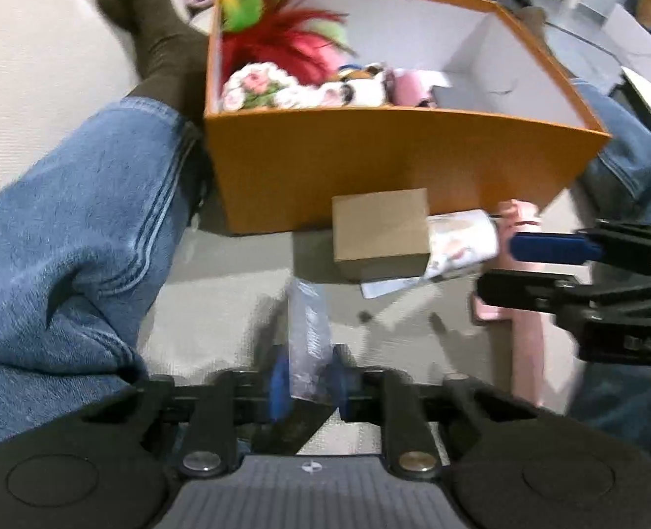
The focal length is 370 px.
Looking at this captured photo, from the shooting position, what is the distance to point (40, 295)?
121mm

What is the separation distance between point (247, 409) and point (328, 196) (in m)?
0.199

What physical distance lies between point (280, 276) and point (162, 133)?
14.3 cm

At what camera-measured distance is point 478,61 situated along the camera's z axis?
1.184 ft

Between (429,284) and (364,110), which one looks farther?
(429,284)

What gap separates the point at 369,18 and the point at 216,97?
0.233m

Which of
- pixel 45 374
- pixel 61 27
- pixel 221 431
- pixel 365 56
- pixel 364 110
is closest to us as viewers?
pixel 221 431

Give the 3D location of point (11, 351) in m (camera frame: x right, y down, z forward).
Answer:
(-0.133, 0.037, 0.109)

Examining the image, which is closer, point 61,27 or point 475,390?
point 475,390

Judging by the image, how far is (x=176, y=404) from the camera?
8.1cm

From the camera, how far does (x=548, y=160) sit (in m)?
0.247

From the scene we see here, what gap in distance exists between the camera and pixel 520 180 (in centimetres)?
27.4

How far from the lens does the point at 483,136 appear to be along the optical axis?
224 millimetres

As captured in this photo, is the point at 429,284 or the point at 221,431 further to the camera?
the point at 429,284

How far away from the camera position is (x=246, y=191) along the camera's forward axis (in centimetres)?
25.0

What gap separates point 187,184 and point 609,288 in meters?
0.270

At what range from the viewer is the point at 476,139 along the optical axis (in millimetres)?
227

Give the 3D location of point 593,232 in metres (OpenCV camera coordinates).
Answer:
(0.161, -0.019, 0.176)

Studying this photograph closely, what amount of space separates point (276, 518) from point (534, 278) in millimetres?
147

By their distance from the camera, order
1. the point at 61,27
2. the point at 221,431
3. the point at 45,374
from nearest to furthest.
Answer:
the point at 221,431 < the point at 45,374 < the point at 61,27

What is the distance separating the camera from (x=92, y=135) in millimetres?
209

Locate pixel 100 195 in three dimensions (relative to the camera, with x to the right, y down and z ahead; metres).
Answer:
(-0.132, -0.041, 0.183)
